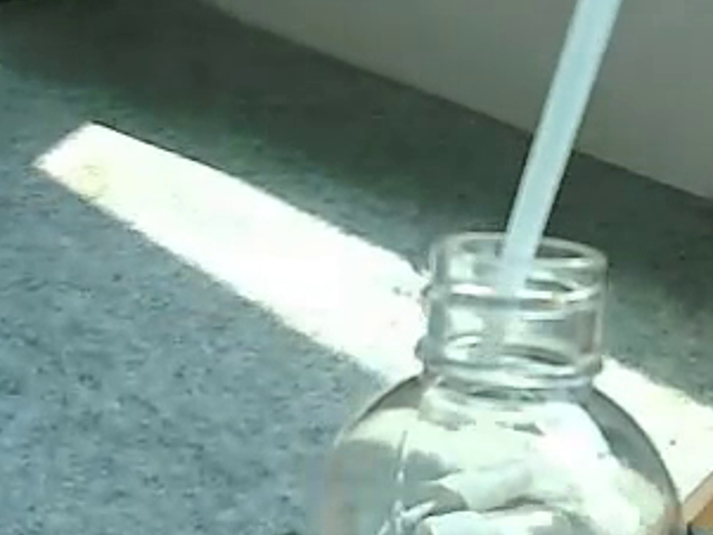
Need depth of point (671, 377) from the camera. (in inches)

~14.5 inches

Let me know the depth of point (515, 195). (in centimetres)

~49.6 centimetres

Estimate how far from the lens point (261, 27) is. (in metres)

~0.691 metres

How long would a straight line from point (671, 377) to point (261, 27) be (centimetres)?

~40.8 centimetres

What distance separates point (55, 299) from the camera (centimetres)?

~40.8 centimetres

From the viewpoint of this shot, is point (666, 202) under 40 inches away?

Yep

